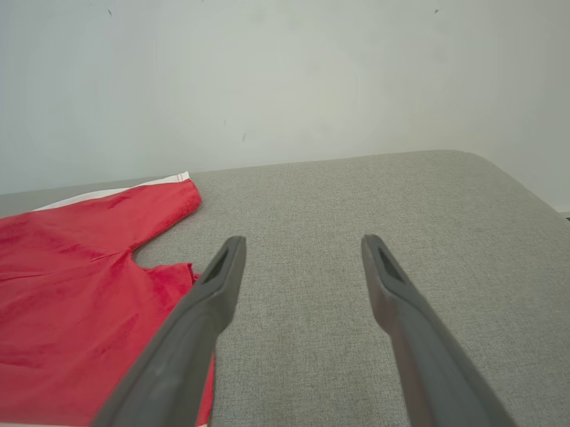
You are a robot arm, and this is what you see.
Operator: What's the 3D distance the surface at column 43, row 386 to the surface at column 28, row 334?
a. 0.065 m b. 0.030 m
Robot: a
Operator: Looking at this photo, is the surface at column 494, row 262 farther from the camera than the surface at column 502, row 159?
a. Yes b. No
Robot: b
Operator: Compared with the surface at column 532, row 155, is the surface at column 436, row 221 farther from the camera?
a. Yes b. No
Robot: b
Operator: At what distance from the camera does the surface at column 15, row 313 appear?
a. 0.062 m b. 0.100 m c. 0.259 m d. 0.161 m
Robot: c
